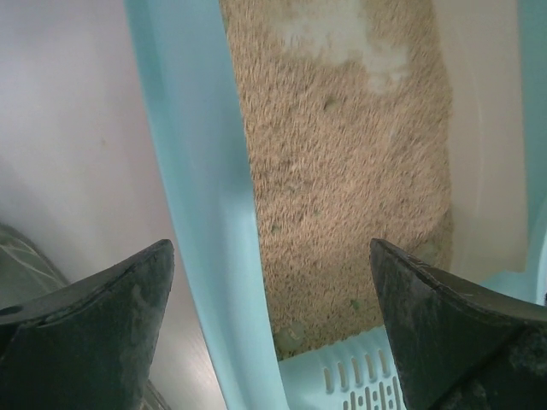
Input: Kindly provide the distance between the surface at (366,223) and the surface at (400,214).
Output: Roughly 4.4 cm in a straight line.
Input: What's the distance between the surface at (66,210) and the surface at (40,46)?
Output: Around 12.8 cm, point to point.
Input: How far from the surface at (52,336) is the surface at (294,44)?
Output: Approximately 31.3 cm.
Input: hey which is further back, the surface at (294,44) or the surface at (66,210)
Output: That would be the surface at (294,44).
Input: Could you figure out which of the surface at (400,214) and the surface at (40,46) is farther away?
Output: the surface at (400,214)
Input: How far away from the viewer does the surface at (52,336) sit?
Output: Its depth is about 6.8 cm.
